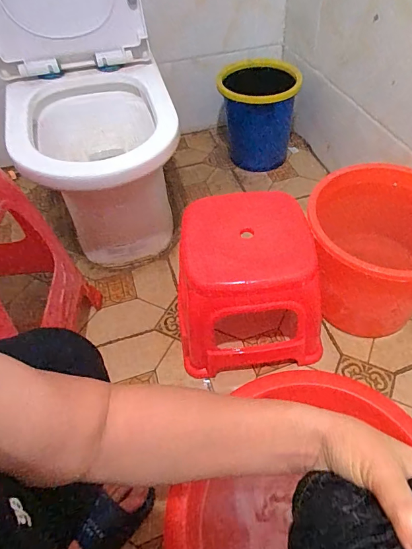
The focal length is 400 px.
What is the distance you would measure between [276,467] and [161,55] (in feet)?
4.127

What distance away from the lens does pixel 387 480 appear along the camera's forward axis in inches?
10.74

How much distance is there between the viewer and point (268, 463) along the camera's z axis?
0.346m

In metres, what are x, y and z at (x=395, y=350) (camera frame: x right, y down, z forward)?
(0.430, 0.170, 0.869)

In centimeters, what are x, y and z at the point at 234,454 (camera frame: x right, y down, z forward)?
(2.7, 15.7, 35.8)

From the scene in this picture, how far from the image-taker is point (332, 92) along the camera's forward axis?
110.7cm

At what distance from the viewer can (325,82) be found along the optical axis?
1116mm

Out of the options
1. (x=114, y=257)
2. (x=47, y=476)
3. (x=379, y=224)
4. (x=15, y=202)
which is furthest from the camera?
(x=114, y=257)

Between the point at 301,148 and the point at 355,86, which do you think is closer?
the point at 355,86

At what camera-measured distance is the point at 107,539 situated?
651 mm

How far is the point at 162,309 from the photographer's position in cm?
98.8

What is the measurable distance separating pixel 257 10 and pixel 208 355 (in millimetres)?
1106

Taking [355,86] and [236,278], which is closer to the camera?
[236,278]

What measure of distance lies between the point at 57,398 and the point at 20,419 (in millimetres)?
33

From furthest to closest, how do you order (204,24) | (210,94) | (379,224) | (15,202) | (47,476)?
1. (210,94)
2. (204,24)
3. (379,224)
4. (15,202)
5. (47,476)

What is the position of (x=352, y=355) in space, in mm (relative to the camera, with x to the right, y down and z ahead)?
(328, 179, 866)

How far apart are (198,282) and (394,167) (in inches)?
19.85

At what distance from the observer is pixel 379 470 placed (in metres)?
0.281

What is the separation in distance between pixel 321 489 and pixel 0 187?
0.586 meters

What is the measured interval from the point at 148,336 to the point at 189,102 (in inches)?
35.74

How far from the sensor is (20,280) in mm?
1033

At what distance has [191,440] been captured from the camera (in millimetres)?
370

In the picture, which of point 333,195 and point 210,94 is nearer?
point 333,195
